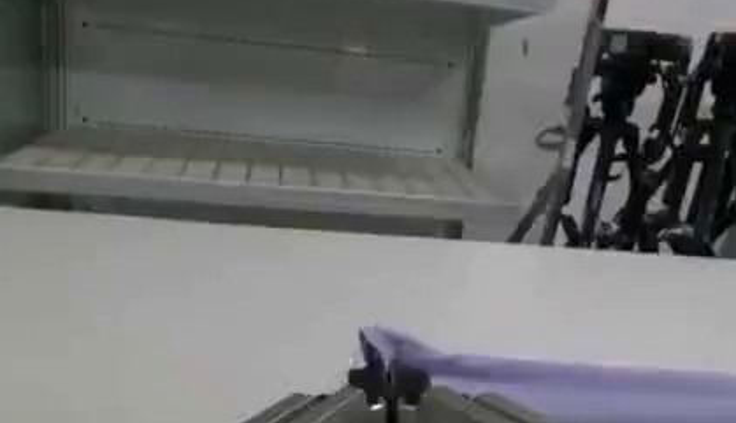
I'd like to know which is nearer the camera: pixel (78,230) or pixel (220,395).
pixel (220,395)

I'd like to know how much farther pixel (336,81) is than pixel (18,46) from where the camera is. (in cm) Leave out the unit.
22.9

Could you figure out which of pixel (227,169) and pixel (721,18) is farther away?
pixel (721,18)

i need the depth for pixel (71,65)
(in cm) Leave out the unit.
119.9

